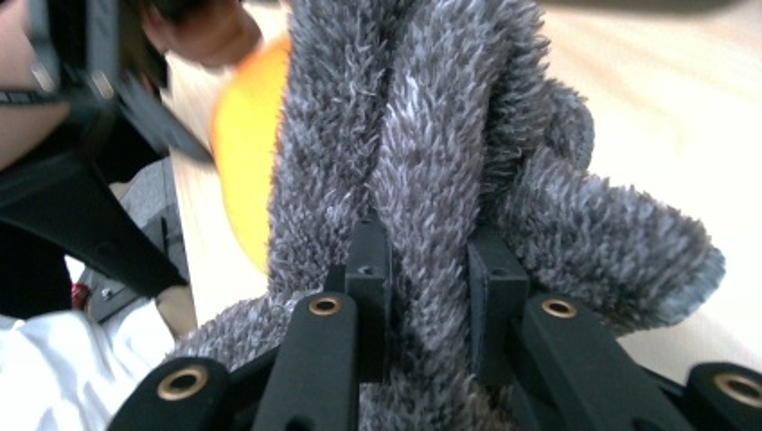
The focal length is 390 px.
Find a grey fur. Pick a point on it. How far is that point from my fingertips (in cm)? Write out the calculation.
Where the fingertips would meet: at (411, 238), depth ≈ 11.2 cm
Grey fur: at (423, 162), depth ≈ 7.9 cm
Forward = object depth - fingertip depth = 7.9 - 11.2 = -3.3 cm
Right of the fingertips ≈ 0.0 cm
Down from the fingertips ≈ -1.7 cm
Distance = √(forward² + right² + down²) = √((-3.3)² + 0.0² + (-1.7)²) = 3.7 cm
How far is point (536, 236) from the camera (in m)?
0.086
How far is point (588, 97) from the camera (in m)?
0.207
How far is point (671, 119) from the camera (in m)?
0.182
